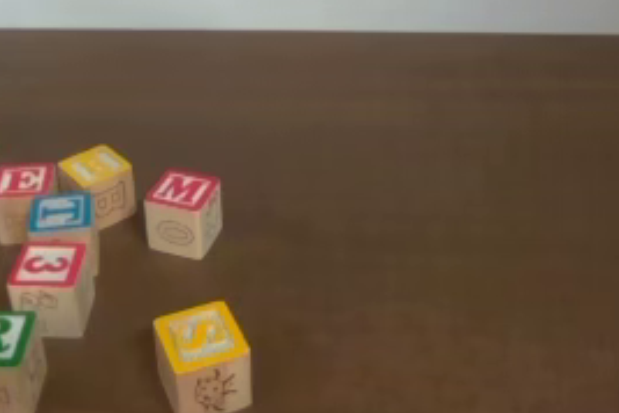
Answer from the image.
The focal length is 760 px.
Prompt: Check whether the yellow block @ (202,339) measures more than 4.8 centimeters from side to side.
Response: No

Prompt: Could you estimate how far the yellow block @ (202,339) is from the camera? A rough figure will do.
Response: 29 centimeters

